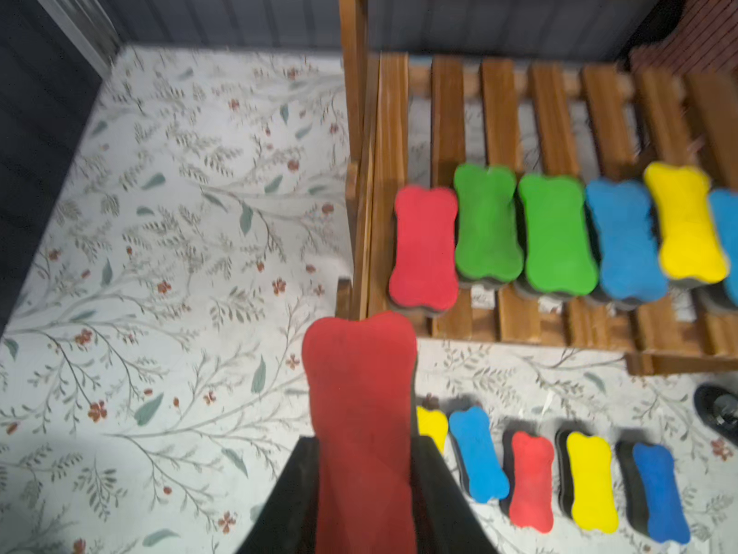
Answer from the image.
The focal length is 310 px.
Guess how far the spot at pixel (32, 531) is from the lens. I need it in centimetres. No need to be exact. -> Looks like 27 cm.
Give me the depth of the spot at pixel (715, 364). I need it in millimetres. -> Depth: 247 mm.
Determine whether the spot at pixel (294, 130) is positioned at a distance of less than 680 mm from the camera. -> Yes
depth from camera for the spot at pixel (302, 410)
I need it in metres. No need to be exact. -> 0.30 m or so.
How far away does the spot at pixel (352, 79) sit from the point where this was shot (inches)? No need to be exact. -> The camera is 7 in from the spot at pixel (352, 79).
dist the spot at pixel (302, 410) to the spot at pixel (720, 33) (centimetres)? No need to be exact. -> roughly 56 cm
